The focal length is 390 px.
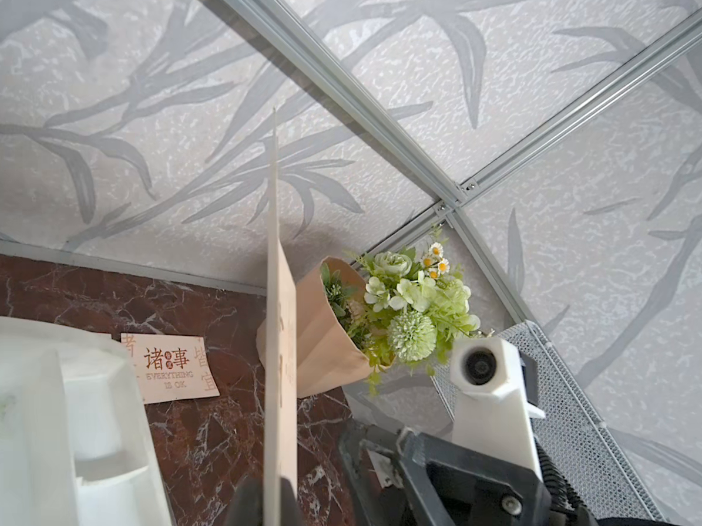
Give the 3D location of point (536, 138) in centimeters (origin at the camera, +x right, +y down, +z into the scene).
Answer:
(32.4, -21.2, 82.5)

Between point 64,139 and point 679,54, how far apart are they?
3.010ft

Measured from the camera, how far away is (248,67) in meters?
0.428

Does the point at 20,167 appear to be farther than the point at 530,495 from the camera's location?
Yes

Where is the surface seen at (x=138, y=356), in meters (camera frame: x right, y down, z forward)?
(-0.285, 0.118, 0.479)

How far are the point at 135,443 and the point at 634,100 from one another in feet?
2.923

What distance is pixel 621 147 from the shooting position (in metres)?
0.785

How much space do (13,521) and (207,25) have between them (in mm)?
395

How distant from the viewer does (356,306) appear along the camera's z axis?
0.650 m

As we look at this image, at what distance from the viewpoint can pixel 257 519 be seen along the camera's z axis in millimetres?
76

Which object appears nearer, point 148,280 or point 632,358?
point 148,280

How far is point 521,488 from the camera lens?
19.4 centimetres

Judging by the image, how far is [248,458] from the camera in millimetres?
552

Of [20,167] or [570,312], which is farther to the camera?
[570,312]

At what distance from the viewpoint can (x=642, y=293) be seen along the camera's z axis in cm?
73.9

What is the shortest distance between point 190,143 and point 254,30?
5.74 inches

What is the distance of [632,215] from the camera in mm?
762

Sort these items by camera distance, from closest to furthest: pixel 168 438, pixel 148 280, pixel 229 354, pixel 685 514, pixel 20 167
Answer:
pixel 20 167
pixel 168 438
pixel 148 280
pixel 229 354
pixel 685 514

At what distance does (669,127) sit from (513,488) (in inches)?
30.13

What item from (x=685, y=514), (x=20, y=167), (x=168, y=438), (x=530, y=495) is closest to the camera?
(x=530, y=495)

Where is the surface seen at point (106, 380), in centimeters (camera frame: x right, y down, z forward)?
(-15.1, 6.8, 21.5)

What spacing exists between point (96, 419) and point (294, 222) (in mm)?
532

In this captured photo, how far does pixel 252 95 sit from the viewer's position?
1.507 ft
